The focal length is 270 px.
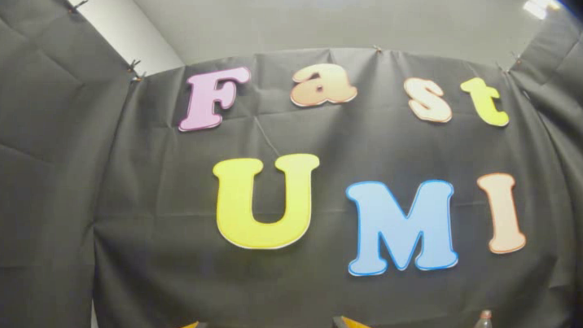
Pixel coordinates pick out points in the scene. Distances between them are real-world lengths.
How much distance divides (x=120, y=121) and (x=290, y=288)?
116.8 cm

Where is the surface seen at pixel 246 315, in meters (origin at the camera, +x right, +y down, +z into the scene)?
(-0.134, 0.533, 0.675)

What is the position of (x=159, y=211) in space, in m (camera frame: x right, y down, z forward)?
(-0.478, 0.180, 0.840)

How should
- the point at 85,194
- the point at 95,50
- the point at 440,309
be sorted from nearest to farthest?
the point at 440,309
the point at 85,194
the point at 95,50

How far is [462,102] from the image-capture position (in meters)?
1.00

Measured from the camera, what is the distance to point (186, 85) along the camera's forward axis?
4.005ft

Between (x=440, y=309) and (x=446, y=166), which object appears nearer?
(x=440, y=309)

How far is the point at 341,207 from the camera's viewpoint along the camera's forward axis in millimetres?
801

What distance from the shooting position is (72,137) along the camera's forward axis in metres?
0.79

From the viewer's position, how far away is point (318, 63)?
1204 mm

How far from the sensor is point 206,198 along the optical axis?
33.62 inches

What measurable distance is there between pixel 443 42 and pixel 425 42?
0.23 meters

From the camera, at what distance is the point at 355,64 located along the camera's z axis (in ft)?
3.87

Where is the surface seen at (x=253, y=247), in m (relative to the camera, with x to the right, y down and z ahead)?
(-0.115, 0.291, 0.755)

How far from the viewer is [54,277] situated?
49.6cm

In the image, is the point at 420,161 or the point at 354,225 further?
the point at 420,161

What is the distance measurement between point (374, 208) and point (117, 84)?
1.49 meters

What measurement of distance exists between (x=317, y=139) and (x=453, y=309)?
2.728ft

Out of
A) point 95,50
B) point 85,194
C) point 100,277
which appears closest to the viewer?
point 100,277

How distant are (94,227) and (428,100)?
151.6 cm

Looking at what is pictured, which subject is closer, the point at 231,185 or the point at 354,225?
the point at 354,225

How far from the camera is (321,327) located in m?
0.65

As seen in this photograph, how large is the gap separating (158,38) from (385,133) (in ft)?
9.23
